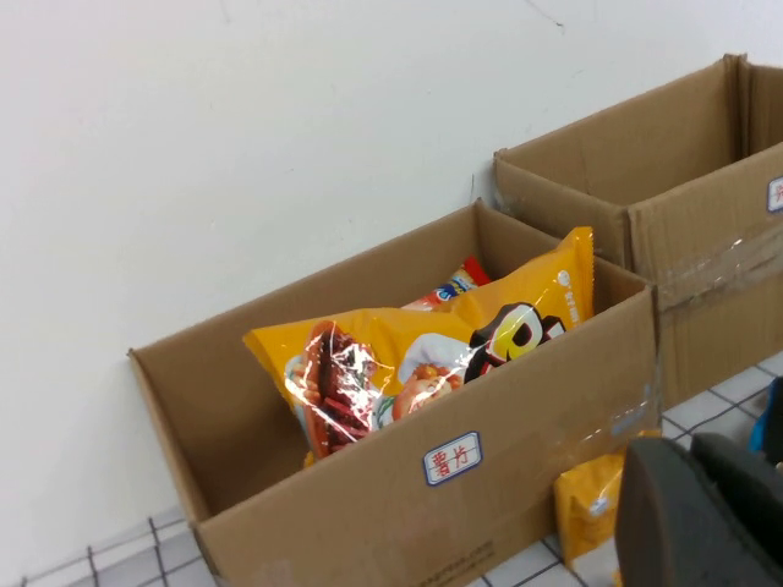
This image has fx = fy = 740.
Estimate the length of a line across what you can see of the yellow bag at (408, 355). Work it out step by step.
Real span ≈ 21.4 cm
Edge pixels: (284, 395), (591, 298)
Span in the image = √((591 − 284)² + (395 − 298)²) = 322 px
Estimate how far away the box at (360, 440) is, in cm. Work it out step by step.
Real span ≈ 30.3 cm
Edge pixels: (187, 515), (652, 315)
Span in the image = √((652 − 187)² + (515 − 315)²) = 506 px
Depth = focal length × real span / span in the image = 740 × 30.3 / 506 = 44.3 cm
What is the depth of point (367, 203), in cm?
60.3
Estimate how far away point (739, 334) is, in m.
0.581
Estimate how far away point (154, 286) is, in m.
0.548
